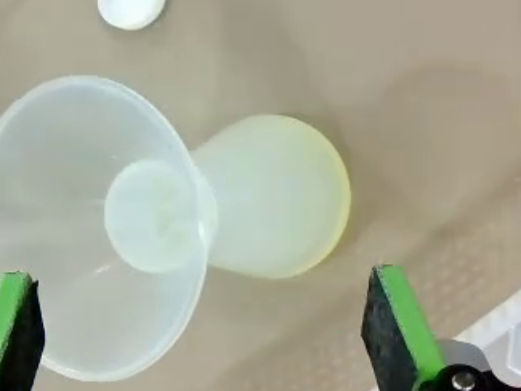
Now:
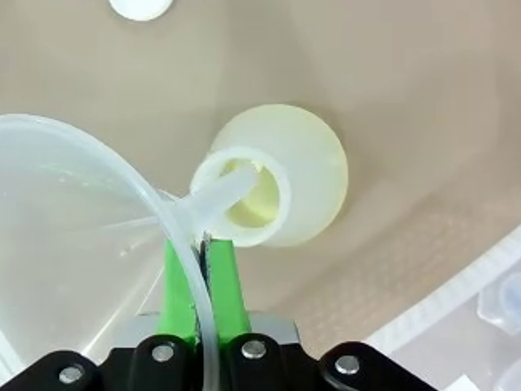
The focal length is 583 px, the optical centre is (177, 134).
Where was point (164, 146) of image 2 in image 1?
hidden
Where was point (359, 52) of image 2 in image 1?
[365, 53]
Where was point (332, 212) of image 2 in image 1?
[331, 239]
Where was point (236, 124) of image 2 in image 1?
[223, 138]
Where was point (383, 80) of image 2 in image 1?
[393, 86]
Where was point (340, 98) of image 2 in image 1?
[343, 107]
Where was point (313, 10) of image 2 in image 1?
[312, 8]
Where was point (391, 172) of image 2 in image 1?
[403, 193]
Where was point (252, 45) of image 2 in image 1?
[246, 51]
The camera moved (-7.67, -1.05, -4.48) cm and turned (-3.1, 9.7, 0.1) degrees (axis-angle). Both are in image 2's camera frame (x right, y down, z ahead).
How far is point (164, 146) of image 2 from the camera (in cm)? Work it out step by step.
In image 1: hidden, so can't triangulate
Depth ≈ 45.6 cm
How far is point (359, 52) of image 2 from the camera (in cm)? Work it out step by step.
In image 1: (365, 53)
Lens distortion: too large to triangulate
Depth ≈ 41.4 cm
